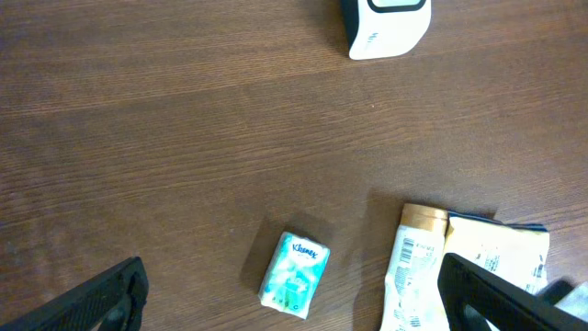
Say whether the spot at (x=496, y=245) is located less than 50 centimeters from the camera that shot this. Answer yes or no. Yes
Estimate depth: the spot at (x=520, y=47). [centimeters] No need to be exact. Roughly 44 centimeters
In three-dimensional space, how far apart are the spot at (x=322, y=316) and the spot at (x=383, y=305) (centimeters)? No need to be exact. Roughly 8 centimeters
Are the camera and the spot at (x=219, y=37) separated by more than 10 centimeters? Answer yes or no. Yes
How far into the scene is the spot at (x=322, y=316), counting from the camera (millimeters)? Roughly 333 millimeters
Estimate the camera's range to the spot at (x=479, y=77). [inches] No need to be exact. Roughly 16 inches
